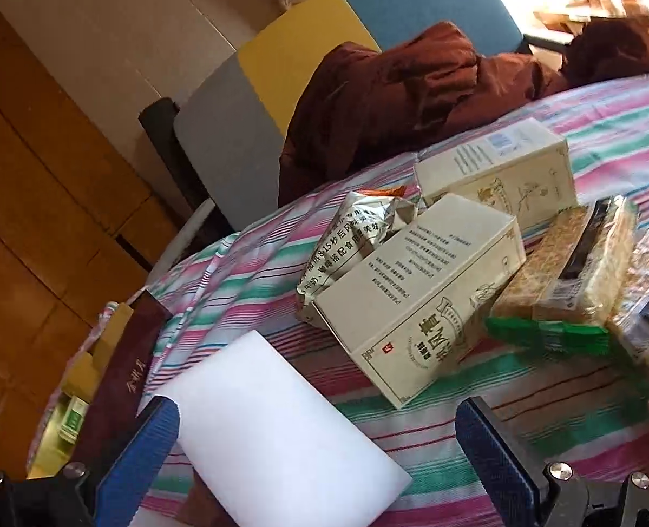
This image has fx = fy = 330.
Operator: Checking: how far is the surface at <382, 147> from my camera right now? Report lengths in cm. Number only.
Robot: 36.1
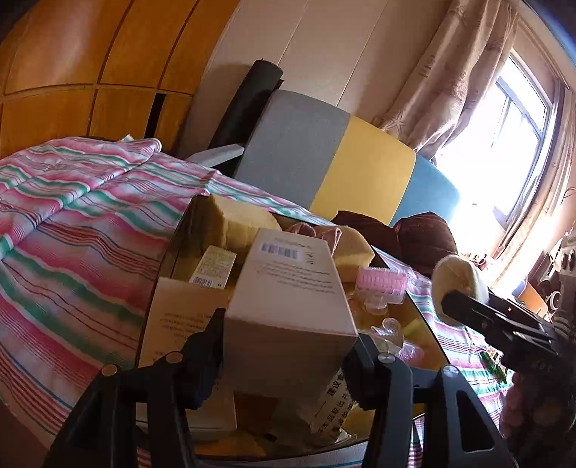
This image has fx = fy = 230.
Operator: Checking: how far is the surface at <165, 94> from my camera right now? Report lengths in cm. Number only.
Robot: 83.9
